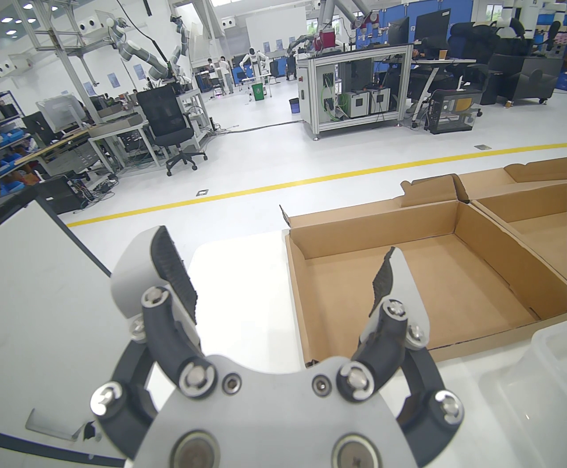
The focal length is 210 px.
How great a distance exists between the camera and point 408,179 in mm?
1829

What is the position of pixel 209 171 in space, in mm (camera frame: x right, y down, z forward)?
(-866, -845, 2716)

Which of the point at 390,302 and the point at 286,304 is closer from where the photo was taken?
the point at 390,302

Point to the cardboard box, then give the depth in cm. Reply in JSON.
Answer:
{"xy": [464, 300], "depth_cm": 28.9}

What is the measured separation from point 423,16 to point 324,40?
1.17 m

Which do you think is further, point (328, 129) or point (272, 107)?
point (272, 107)

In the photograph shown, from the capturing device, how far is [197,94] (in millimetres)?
3777

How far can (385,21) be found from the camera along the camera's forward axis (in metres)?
2.75

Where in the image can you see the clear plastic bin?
[546,350]

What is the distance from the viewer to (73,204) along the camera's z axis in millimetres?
2607

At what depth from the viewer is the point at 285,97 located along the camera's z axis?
5.00m

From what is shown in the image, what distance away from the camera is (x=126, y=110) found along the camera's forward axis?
321.9 cm

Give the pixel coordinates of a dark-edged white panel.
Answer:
[39,282]

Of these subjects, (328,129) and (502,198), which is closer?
(502,198)

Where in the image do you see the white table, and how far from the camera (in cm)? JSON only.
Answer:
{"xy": [241, 282], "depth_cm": 39.8}

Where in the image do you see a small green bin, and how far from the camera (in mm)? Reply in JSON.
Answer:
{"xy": [257, 91], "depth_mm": 5386}

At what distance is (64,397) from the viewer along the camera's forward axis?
347 mm

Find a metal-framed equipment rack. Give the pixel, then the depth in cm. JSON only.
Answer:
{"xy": [350, 97], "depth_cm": 262.9}

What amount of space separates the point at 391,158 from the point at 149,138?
328.0 cm

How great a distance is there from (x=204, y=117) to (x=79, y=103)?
1945 millimetres

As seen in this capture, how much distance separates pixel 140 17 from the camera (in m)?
3.20

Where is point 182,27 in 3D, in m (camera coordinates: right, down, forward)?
(-1.590, -3.554, 3.324)

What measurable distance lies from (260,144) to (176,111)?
118.3 cm
